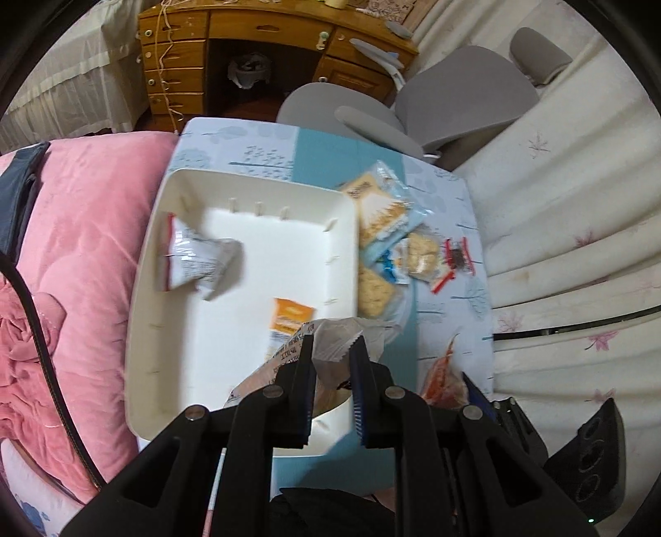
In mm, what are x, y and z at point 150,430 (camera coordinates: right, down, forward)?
(-199, 168, 194)

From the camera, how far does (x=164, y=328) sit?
11.03 inches

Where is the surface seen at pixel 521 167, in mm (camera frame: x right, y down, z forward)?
(430, -250, 406)

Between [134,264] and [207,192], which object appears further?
[134,264]

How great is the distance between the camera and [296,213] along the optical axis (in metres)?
0.358

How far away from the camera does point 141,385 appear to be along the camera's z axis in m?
0.212

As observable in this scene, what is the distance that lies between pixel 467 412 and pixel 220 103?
1.588 meters

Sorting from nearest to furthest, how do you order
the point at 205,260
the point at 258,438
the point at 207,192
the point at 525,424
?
1. the point at 258,438
2. the point at 525,424
3. the point at 205,260
4. the point at 207,192

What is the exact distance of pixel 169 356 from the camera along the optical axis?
0.910 ft

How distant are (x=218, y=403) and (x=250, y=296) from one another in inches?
6.04

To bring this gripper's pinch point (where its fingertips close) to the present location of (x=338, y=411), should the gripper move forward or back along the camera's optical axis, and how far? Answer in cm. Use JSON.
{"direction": "forward", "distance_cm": 14.6}

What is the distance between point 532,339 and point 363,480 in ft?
1.340

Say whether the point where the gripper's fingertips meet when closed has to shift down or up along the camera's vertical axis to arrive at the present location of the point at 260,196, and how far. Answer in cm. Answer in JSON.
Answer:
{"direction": "up", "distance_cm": 14.7}

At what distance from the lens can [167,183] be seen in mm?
245

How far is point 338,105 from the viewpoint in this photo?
76.5 centimetres

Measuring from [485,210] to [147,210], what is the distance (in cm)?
80.0

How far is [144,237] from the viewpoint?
44.5 cm

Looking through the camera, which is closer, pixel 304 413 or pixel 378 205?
pixel 304 413

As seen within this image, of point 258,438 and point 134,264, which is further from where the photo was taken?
point 134,264

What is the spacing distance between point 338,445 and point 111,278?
52.8 cm

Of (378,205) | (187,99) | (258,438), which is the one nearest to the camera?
(258,438)

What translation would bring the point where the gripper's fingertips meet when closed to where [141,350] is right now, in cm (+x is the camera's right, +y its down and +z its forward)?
(-20.9, 4.4, 8.8)

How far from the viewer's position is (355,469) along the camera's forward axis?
0.316 m

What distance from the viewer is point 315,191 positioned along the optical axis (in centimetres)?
30.9

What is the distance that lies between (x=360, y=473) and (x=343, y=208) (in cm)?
40.4

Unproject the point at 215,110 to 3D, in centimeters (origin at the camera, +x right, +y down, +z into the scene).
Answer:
(-62.3, -93.2, 107.1)

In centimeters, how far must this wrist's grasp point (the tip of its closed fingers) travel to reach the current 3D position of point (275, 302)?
22.1
